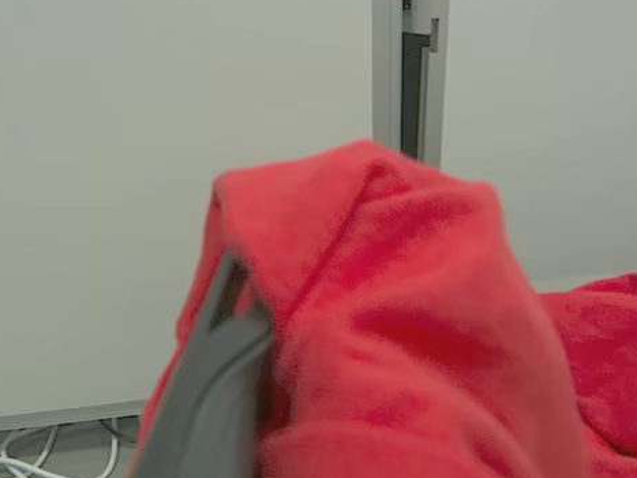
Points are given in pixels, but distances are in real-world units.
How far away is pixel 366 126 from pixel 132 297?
31.8 centimetres

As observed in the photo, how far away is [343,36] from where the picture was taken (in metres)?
0.654

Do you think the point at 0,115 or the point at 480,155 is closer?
the point at 0,115

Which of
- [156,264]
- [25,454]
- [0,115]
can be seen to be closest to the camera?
[0,115]

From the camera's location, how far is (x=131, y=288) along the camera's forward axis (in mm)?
739

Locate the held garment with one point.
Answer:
(407,419)

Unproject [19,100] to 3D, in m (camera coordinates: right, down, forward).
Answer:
(-0.291, -0.134, 0.629)

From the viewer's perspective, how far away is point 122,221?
0.702 meters

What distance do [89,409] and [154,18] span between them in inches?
18.32

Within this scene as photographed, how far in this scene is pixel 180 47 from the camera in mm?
633

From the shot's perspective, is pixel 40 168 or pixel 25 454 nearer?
pixel 40 168

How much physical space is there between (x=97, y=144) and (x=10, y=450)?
1.431ft

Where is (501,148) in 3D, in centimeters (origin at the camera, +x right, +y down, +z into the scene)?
(19.7, -9.9, 73.2)

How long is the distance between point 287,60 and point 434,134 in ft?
0.582

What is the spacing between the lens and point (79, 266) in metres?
0.717

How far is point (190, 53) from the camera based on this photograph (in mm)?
637

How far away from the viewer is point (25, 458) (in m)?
0.827

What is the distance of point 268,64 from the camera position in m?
0.654
